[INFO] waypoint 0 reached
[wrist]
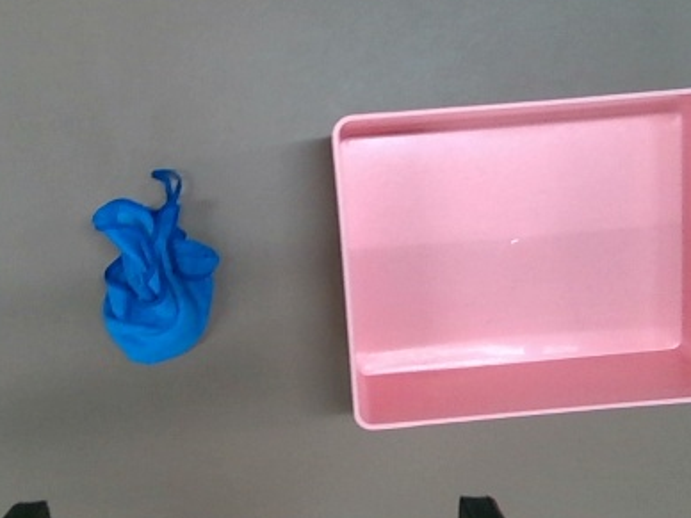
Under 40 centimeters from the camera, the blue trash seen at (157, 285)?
no
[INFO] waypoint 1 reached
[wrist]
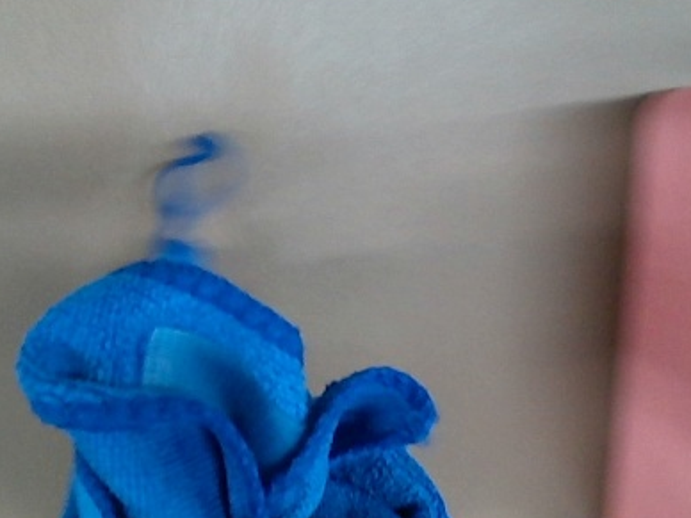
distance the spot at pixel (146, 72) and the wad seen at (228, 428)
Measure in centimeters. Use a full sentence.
The estimated distance from the wad seen at (228, 428) to the spot at pixel (146, 72) is 15.5 centimeters.
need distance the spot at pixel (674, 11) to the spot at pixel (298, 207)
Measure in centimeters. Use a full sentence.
Between the spot at pixel (674, 11) and the spot at pixel (298, 207), the distance is 15.8 centimeters.
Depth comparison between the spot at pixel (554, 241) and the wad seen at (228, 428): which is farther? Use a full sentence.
Of the spot at pixel (554, 241) and the wad seen at (228, 428), the more remote from the camera is the spot at pixel (554, 241).
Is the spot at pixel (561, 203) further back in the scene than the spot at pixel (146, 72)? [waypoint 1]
yes
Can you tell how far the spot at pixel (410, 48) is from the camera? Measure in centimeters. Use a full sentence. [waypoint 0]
The distance from the camera to the spot at pixel (410, 48) is 58.7 centimeters.
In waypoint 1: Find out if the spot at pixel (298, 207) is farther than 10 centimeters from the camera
yes
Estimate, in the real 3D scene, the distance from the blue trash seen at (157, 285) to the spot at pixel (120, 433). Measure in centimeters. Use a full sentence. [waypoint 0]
In the real scene, the blue trash seen at (157, 285) and the spot at pixel (120, 433) are separated by 16.5 centimeters, point to point.
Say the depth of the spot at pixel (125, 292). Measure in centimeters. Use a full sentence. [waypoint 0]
The spot at pixel (125, 292) appears at a camera distance of 56.6 centimeters.
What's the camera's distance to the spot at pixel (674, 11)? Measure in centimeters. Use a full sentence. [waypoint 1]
The depth of the spot at pixel (674, 11) is 26.3 centimeters.
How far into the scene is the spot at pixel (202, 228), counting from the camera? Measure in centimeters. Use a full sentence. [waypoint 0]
The spot at pixel (202, 228) is at a depth of 60.3 centimeters.
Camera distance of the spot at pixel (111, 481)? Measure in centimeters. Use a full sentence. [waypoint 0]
The z-distance from the camera to the spot at pixel (111, 481) is 63.3 centimeters.
